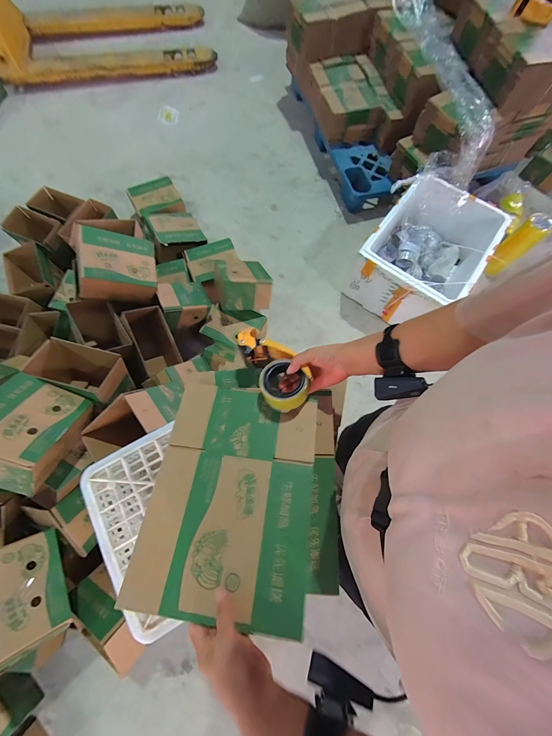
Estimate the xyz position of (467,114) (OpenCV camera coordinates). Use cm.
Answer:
(95.3, -125.6, 138.7)

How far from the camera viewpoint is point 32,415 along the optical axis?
2.355 feet

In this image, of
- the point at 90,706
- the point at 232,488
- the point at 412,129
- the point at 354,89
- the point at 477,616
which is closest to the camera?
the point at 477,616

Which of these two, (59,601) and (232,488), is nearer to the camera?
(232,488)

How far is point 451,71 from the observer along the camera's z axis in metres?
1.544

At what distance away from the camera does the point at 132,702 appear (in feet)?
3.120

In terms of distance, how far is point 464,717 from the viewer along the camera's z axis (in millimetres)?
141

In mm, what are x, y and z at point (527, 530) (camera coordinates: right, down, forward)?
(130, 84, 144)

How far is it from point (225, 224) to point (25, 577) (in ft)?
5.521

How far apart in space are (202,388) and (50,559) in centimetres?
66.1

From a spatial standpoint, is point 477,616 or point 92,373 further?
point 92,373

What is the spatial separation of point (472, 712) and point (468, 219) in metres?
1.867

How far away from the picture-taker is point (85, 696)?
94.9cm

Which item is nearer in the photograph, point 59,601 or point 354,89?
point 59,601

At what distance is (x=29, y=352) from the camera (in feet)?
3.714

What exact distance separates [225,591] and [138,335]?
3.368ft

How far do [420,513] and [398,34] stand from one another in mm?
2786

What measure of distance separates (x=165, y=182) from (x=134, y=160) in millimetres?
714

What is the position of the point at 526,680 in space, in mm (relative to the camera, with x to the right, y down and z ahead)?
(113, 141, 126)

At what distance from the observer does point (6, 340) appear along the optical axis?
4.280ft

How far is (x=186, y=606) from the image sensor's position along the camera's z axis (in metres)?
0.389

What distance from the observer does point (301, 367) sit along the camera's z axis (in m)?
0.499

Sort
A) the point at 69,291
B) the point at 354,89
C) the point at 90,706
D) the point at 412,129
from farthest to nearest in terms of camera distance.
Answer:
1. the point at 354,89
2. the point at 412,129
3. the point at 69,291
4. the point at 90,706
